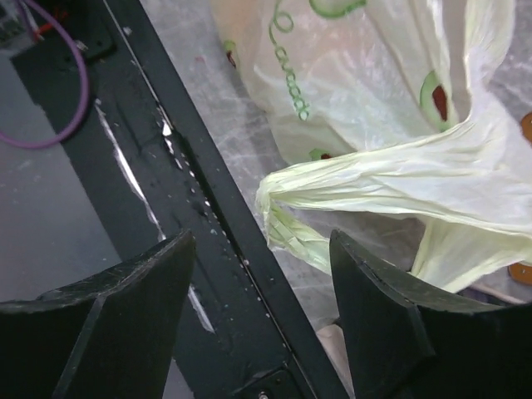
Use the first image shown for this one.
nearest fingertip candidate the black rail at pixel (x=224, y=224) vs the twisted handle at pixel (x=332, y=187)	The twisted handle.
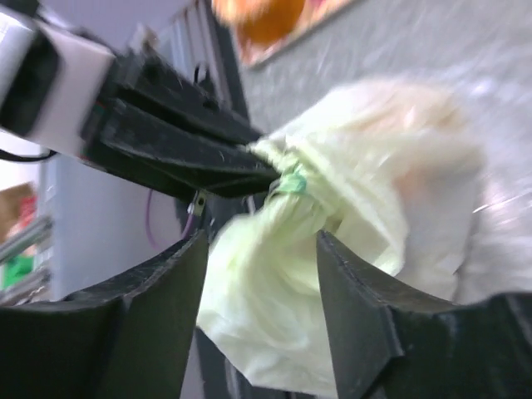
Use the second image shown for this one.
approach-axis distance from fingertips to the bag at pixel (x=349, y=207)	1.2 inches.
